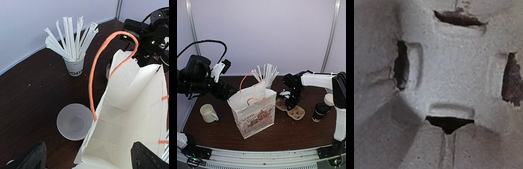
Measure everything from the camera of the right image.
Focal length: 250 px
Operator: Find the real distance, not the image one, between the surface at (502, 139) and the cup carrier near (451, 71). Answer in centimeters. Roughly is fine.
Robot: ~4 centimeters
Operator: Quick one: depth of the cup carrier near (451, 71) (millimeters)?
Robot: ~99 millimeters
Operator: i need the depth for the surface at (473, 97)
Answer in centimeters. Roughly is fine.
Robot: ~10 centimeters
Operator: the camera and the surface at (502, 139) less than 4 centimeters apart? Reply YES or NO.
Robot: NO
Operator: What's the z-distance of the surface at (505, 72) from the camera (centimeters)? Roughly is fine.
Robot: ~10 centimeters
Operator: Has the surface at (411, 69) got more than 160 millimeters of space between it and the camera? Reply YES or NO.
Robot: NO
